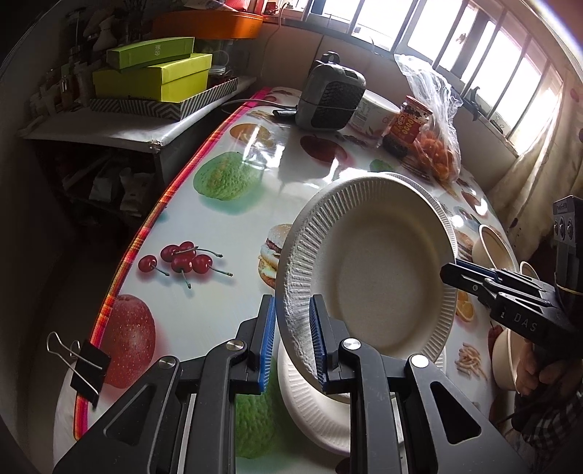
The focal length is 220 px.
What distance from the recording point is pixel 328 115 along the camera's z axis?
0.338 metres

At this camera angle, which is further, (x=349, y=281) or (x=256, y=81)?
(x=256, y=81)

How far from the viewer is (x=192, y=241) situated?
19.3 centimetres

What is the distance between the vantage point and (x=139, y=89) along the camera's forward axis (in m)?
0.270

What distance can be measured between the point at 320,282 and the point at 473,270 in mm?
144

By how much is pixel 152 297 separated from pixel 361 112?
19.31 inches

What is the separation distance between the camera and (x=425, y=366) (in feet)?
0.197

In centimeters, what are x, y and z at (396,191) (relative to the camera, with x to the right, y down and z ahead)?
(8.6, -4.4, 16.4)

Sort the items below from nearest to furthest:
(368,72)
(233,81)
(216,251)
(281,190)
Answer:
(216,251) → (281,190) → (233,81) → (368,72)

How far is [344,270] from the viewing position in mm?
150

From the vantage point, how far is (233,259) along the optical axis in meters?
0.196

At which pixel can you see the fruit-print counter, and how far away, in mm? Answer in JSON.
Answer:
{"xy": [219, 233], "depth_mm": 206}

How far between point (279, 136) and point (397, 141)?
25.6cm

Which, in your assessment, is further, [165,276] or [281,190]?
[281,190]

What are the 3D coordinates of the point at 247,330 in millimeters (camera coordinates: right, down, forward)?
(-18, 37, 90)

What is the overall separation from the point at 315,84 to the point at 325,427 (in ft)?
1.369

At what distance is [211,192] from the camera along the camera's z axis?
0.754 feet

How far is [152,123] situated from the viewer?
0.300 m
